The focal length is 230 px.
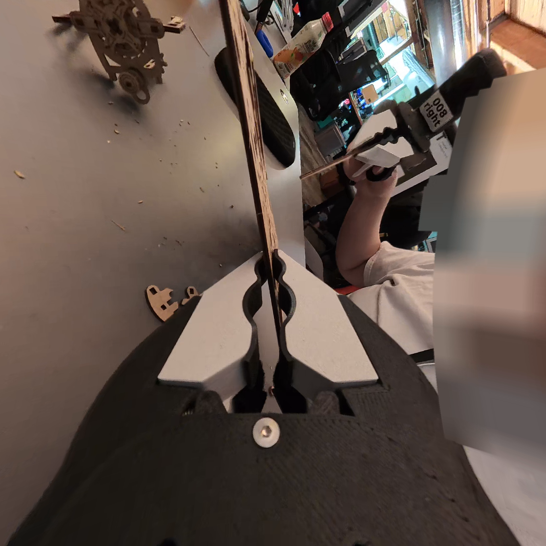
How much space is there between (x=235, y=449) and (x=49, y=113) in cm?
19.5

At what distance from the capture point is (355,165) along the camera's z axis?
1.075 feet

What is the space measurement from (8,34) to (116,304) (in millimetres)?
161

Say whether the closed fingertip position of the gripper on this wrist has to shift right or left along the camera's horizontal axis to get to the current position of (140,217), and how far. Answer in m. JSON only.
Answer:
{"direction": "left", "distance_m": 0.089}

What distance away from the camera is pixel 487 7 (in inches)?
162.02

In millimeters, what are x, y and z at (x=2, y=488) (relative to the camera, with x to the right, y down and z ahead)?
(-95, 76, 80)

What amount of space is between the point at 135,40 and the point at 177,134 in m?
0.066

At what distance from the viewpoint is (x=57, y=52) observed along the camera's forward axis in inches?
5.76

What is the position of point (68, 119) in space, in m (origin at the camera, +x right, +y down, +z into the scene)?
(-0.123, -0.093, 0.138)

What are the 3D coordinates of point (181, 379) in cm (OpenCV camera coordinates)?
(-2.6, 3.0, 6.5)

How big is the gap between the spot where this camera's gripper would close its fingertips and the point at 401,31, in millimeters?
7430

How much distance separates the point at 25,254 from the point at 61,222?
2.3cm

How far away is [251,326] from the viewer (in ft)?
0.268

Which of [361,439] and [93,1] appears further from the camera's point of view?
[93,1]

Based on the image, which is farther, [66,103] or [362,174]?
[362,174]

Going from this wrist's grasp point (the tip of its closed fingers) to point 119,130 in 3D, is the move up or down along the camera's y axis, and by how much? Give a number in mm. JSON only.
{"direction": "up", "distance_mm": 87}

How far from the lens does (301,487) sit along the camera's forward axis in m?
0.043

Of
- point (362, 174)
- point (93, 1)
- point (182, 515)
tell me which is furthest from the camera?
point (362, 174)

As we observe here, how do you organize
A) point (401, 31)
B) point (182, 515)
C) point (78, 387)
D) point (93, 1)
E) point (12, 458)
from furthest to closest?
point (401, 31) → point (93, 1) → point (78, 387) → point (12, 458) → point (182, 515)

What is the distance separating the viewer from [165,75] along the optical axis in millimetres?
225

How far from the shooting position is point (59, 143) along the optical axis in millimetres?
130

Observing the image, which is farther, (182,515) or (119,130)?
(119,130)

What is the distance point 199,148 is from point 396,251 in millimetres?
401

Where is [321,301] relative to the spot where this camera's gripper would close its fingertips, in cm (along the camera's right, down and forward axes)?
(2.0, 2.6, -6.0)

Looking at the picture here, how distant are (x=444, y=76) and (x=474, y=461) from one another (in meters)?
7.406

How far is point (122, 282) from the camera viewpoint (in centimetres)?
13.3

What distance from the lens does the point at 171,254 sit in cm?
16.5
